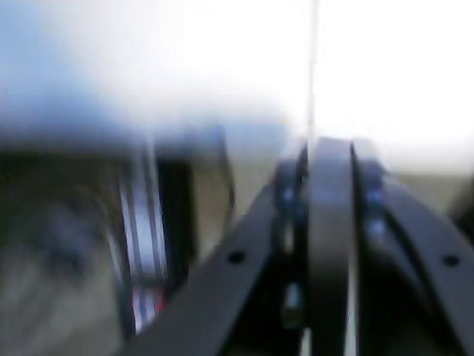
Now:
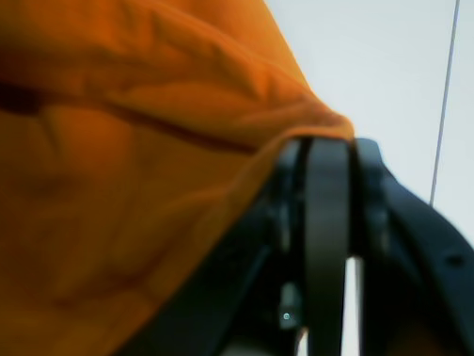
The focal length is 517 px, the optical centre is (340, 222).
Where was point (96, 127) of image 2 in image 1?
out of view
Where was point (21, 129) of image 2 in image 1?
out of view
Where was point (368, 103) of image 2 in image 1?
out of view
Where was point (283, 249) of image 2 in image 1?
on the gripper
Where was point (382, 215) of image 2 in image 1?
on the gripper
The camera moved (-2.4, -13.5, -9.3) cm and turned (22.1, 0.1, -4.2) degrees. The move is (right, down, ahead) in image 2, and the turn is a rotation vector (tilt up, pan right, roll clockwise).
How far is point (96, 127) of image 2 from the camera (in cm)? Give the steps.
Same point in image 1: out of view, so can't triangulate
Depth by eye ≈ 18.6 cm
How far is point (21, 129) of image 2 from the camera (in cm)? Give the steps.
Same point in image 1: out of view, so can't triangulate
Depth by eye ≈ 18.3 cm
